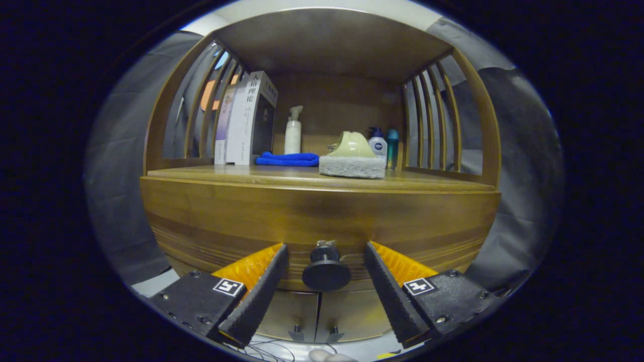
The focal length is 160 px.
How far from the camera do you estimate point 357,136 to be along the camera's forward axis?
0.177 meters

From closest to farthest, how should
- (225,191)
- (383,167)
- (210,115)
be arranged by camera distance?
(225,191) → (383,167) → (210,115)

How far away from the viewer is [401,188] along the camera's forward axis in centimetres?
14.0

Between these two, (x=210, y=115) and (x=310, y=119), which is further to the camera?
(x=310, y=119)

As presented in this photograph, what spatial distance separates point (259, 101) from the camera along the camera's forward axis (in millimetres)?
325

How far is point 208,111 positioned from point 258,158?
0.628ft

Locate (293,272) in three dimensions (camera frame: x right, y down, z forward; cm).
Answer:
(-3.4, 10.1, 14.8)

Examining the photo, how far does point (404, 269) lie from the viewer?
0.094 m

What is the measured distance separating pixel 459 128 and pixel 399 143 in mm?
261

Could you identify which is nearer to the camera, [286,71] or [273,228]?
[273,228]

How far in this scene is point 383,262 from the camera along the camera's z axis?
0.350ft

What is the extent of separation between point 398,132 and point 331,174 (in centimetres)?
44.4

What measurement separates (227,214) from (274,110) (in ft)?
1.470

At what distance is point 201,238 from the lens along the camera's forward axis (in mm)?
140

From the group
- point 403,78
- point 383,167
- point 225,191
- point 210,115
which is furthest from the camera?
point 403,78

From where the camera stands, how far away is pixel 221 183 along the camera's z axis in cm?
13.1

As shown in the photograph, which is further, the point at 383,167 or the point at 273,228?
the point at 383,167

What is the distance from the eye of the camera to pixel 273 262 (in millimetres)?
109

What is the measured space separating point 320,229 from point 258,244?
0.064 metres

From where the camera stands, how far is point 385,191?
0.137 meters

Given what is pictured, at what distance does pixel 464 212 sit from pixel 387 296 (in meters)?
0.159

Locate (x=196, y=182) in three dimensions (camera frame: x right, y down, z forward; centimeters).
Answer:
(-13.1, -0.6, 12.9)

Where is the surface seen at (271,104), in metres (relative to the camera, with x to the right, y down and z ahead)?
(-0.161, -0.283, 0.414)
